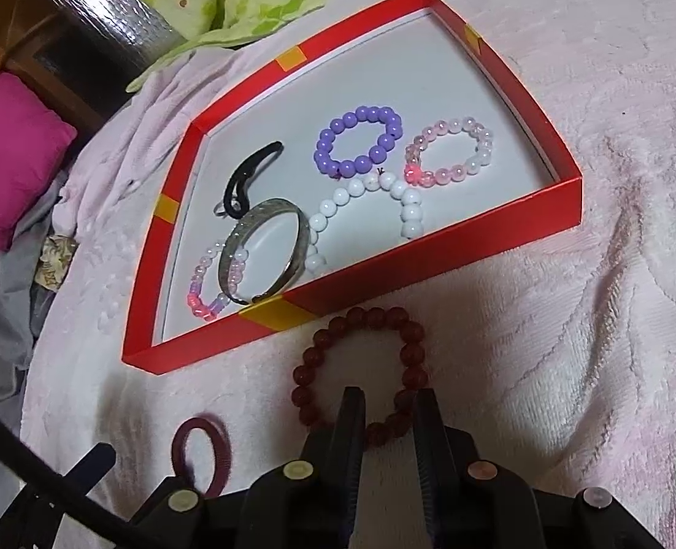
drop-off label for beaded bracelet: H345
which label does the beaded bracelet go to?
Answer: The beaded bracelet goes to H345.
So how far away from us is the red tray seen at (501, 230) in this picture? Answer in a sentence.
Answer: Looking through the camera, the red tray seen at (501, 230) is about 132 millimetres away.
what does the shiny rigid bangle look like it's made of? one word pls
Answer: Metal
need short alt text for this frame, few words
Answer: Bracelets in and around a shallow box
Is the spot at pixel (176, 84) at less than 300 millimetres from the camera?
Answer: no
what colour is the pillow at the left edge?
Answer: The pillow is bright pink.
